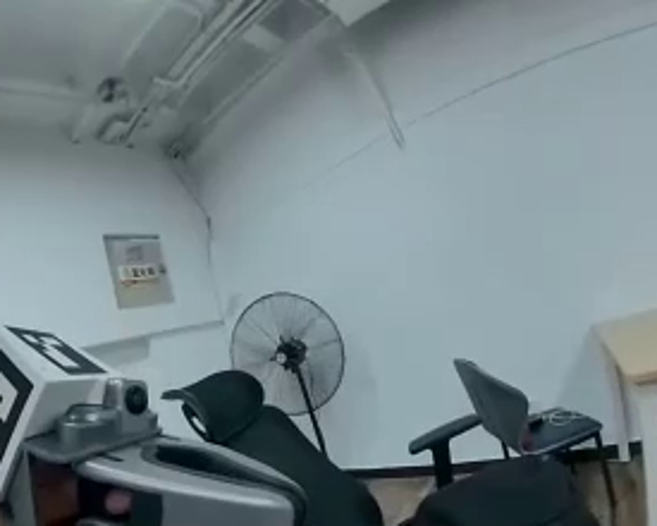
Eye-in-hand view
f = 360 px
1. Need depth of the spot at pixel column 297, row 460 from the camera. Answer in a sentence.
Seen from the camera, the spot at pixel column 297, row 460 lies at a depth of 0.87 m.
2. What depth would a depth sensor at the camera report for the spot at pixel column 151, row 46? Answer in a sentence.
The spot at pixel column 151, row 46 appears at a camera distance of 2.33 m.
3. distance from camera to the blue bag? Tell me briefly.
I can't see the blue bag here.
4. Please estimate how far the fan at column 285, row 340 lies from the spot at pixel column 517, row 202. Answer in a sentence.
The distance of the fan at column 285, row 340 from the spot at pixel column 517, row 202 is about 1.58 m.
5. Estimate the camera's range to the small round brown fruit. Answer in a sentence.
I can't find the small round brown fruit in this picture.
